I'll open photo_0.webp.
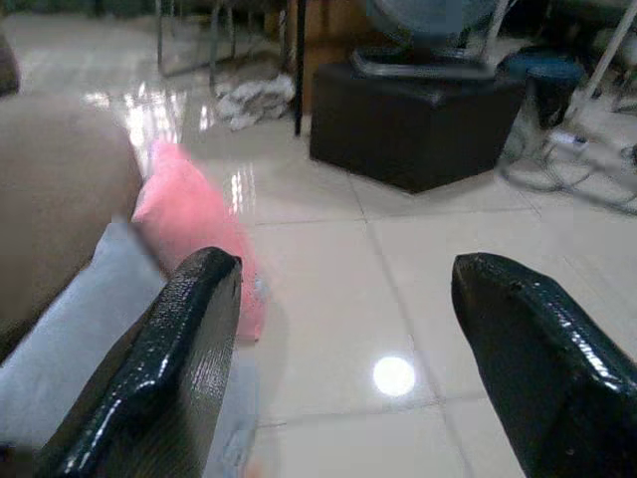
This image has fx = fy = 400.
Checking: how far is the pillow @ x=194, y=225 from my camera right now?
61cm
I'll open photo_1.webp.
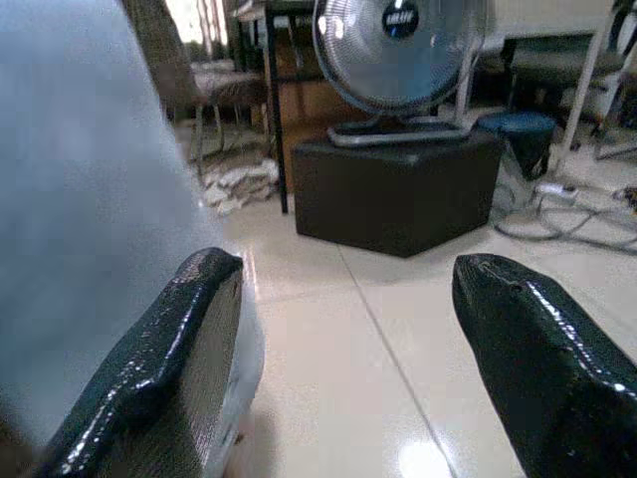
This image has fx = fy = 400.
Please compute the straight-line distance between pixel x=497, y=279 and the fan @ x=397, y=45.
103cm
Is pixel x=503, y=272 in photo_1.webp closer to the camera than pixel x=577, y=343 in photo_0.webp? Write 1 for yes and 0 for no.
0
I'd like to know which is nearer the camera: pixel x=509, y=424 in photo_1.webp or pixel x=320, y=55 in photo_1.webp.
pixel x=509, y=424 in photo_1.webp
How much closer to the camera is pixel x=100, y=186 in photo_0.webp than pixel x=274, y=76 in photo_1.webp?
63cm
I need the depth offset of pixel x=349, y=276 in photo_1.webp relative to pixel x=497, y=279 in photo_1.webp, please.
94cm
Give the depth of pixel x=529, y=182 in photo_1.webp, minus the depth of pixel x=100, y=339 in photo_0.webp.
84cm
